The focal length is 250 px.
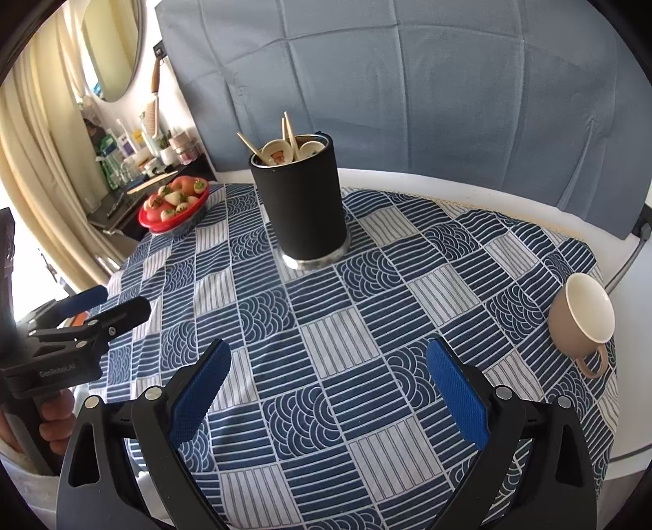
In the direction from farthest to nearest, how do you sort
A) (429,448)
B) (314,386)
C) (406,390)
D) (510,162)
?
(510,162)
(314,386)
(406,390)
(429,448)

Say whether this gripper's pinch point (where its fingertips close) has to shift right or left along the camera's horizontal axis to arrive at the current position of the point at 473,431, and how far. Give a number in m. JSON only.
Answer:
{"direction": "right", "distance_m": 0.050}

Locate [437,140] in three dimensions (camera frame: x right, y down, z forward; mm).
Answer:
(207, -241, 384)

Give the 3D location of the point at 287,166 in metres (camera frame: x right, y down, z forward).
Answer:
(-0.040, -0.111, 0.250)

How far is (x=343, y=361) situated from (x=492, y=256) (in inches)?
10.46

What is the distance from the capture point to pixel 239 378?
0.890 ft

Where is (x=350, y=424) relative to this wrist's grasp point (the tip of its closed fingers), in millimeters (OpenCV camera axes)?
(24, 119, 91)

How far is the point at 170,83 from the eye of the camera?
0.464 metres

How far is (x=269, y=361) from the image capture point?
28.0 centimetres

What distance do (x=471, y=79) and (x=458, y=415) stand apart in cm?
45.1

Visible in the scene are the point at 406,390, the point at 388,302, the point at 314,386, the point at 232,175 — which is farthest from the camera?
the point at 232,175

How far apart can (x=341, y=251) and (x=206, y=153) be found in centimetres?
58.6

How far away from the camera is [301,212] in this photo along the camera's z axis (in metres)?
0.297

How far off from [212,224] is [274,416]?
40.9 cm

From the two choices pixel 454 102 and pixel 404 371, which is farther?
pixel 454 102

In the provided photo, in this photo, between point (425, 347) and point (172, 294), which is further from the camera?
point (172, 294)

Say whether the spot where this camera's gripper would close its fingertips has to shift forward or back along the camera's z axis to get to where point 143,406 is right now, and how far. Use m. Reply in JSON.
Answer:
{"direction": "back", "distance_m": 0.070}

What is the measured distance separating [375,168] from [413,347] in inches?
15.16

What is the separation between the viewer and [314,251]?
34.7 centimetres

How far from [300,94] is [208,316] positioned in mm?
447

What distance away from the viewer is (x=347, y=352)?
27.3cm

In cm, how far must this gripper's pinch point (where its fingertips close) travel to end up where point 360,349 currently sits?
15.8

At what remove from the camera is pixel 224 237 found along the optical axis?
45.1 cm

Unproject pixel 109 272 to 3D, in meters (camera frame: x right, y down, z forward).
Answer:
(-0.735, 0.005, 0.620)

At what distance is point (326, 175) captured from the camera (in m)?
0.279

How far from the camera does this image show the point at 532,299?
255 millimetres

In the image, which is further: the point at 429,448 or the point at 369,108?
the point at 369,108
